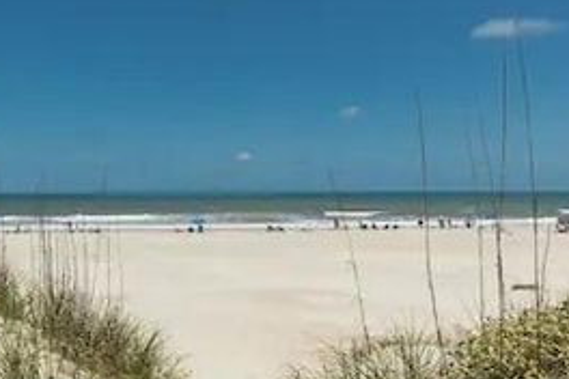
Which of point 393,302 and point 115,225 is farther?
point 115,225

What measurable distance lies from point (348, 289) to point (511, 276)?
3.38 meters

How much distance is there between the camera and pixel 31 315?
570 cm

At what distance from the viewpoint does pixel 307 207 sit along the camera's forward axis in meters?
48.1

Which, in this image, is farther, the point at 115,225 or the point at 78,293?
the point at 115,225

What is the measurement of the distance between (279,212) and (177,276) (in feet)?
98.2

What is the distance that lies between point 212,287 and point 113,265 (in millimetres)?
3231

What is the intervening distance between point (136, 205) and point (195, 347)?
43.2m

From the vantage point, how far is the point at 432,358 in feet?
15.4

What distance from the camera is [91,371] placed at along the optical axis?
16.8 ft

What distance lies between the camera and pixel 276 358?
272 inches

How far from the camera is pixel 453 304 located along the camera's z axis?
1030cm

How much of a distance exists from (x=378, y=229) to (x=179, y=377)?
23334 mm

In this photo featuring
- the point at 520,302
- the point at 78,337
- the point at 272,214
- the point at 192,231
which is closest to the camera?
the point at 78,337

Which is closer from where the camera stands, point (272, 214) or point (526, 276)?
point (526, 276)

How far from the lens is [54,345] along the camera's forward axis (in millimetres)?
5226

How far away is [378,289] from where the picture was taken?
11.8 meters

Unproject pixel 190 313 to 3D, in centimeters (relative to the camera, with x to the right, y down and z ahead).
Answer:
(-122, 161, 919)

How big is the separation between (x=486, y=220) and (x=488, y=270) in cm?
2481

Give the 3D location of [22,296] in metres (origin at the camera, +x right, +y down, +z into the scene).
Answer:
(-2.55, 1.04, 6.78)

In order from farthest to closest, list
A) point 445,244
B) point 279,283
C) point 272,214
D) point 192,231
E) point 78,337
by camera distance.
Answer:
point 272,214
point 192,231
point 445,244
point 279,283
point 78,337

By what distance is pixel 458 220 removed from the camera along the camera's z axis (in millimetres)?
36079

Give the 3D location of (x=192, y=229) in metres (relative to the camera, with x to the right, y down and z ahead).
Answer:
(-3.52, 1.55, 27.14)
